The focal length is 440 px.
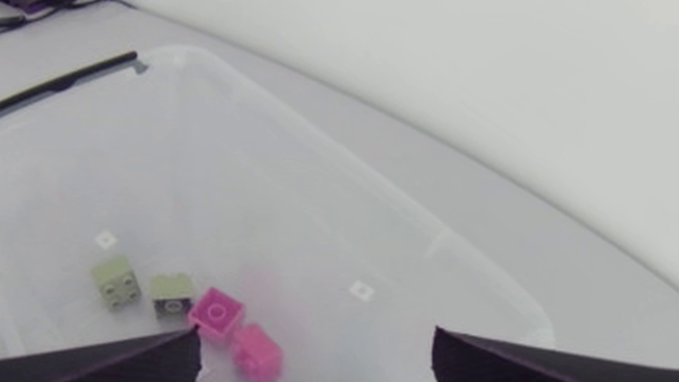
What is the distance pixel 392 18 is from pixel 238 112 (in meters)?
0.342

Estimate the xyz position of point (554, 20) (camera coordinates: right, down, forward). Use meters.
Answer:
(0.234, -0.189, 0.413)

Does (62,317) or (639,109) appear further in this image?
(639,109)

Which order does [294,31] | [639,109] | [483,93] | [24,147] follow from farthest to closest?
1. [294,31]
2. [483,93]
3. [639,109]
4. [24,147]

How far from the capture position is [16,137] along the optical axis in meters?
0.205

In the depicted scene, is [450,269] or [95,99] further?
[95,99]

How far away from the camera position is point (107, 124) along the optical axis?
252mm

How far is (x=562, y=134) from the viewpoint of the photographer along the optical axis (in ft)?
1.556

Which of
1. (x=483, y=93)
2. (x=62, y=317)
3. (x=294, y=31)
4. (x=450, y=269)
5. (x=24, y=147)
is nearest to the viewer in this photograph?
(x=450, y=269)

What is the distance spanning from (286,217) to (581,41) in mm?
379

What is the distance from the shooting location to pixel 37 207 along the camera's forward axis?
0.237 metres

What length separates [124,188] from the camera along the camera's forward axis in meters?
0.286

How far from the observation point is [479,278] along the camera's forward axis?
0.573ft

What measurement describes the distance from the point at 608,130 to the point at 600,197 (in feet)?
0.300

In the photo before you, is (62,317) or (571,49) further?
(571,49)

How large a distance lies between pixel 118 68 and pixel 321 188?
148mm

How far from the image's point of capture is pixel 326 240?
231mm

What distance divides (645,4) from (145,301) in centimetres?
54.9

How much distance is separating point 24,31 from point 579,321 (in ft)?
3.230

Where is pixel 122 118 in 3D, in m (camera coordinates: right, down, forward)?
(-0.140, -0.049, 0.259)

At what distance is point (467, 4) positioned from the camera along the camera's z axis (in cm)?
45.8

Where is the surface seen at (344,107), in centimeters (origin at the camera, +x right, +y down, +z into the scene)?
(0.7, -11.2, 57.7)

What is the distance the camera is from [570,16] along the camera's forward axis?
40.0 cm
